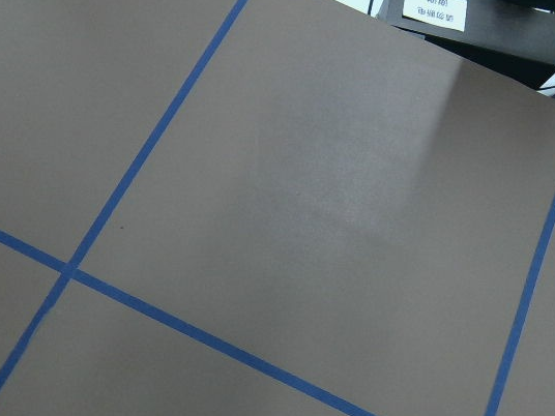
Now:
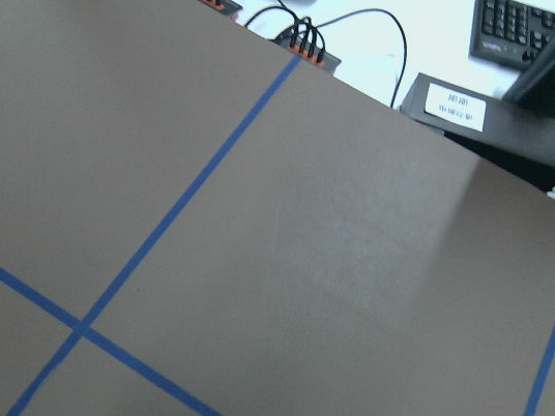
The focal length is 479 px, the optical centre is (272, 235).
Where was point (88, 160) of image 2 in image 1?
[53, 101]
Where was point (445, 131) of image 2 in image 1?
[426, 35]
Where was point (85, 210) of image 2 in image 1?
[57, 152]
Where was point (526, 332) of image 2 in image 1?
[518, 231]
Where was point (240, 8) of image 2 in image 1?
out of view
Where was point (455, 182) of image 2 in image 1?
[437, 86]
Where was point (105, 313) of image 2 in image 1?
[91, 253]
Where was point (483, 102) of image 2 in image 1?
[463, 1]
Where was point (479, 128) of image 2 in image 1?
[461, 28]
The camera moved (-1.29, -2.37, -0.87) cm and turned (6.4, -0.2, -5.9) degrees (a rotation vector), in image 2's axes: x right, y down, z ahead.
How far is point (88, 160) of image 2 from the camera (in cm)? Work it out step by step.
Same point in image 1: (53, 101)
Lens distortion: small
Without the rotation = (53, 101) rotated by (-6.4, 0.2, 5.9) degrees = (73, 136)
Parallax in y = 136 - 160 = -24 px
Pixels from centre = 136 - 235 = -99 px
Depth = (focal length * move down - pixels from centre * move ahead) / parallax = (479 * (-2.37) - (-99) * (-0.87)) / (-24) = (-1135.23 - 86.13) / (-24) = -1221.36 / (-24) = 50.9 cm
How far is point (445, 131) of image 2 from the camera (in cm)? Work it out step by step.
Same point in image 1: (426, 35)
Lens distortion: small
Without the rotation = (426, 35) rotated by (-6.4, 0.2, 5.9) degrees = (438, 111)
Parallax in y = 111 - 131 = -20 px
Pixels from centre = 111 - 235 = -124 px
Depth = (focal length * move down - pixels from centre * move ahead) / parallax = (479 * (-2.37) - (-124) * (-0.87)) / (-20) = (-1135.23 - 107.88) / (-20) = -1243.11 / (-20) = 62.2 cm
